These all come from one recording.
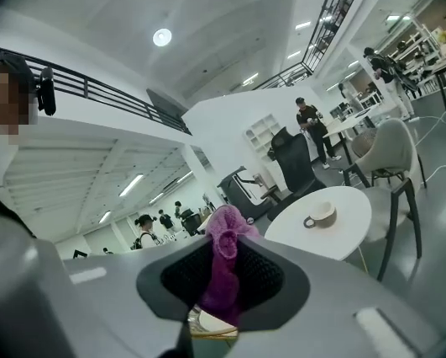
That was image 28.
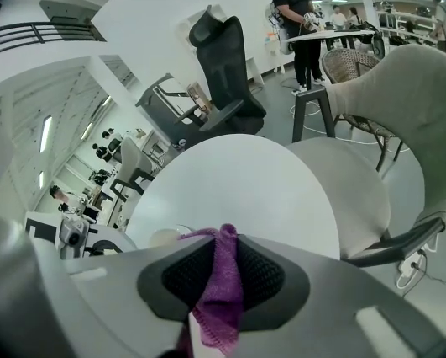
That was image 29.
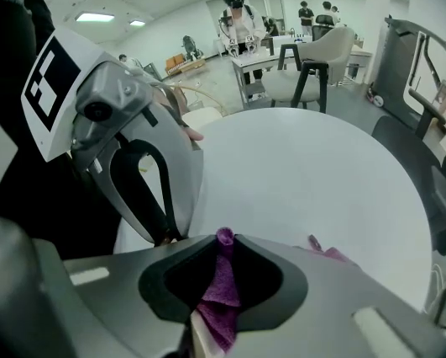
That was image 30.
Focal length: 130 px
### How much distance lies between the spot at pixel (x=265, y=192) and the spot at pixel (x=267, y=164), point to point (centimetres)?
4 cm.

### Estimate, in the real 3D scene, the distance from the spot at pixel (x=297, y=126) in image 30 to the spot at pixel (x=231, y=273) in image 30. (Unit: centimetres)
23 cm.

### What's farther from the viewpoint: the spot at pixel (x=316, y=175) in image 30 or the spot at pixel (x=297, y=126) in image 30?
The spot at pixel (x=297, y=126) in image 30.

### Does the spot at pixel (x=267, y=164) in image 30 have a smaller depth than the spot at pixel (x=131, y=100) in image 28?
Yep.

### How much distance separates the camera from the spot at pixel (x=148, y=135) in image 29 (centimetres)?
216 cm.

